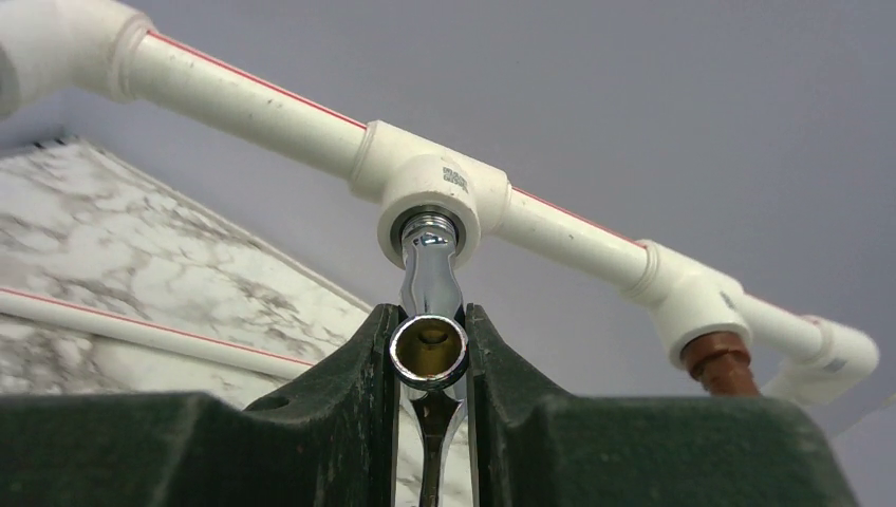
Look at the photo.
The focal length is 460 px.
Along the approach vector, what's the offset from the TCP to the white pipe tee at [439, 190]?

Roughly 3.8cm.

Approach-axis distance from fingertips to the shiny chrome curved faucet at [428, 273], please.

Roughly 0.6cm.

